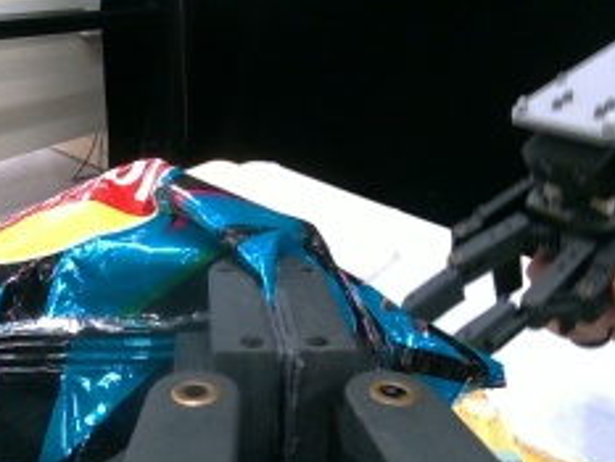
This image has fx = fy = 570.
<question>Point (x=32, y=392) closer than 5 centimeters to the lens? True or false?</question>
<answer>False</answer>
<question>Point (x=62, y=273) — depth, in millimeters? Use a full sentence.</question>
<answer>The distance from the camera to point (x=62, y=273) is 110 millimeters.</answer>
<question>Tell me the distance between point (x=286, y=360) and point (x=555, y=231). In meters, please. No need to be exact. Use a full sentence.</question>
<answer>The vector from point (x=286, y=360) to point (x=555, y=231) has a length of 0.28 meters.</answer>
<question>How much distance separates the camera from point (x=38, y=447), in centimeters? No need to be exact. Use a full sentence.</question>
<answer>In camera coordinates, point (x=38, y=447) has a depth of 9 centimeters.</answer>
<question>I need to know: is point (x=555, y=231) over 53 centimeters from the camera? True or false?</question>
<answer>False</answer>
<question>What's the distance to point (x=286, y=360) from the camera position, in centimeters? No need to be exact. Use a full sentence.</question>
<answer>The distance between the lens and point (x=286, y=360) is 8 centimeters.</answer>
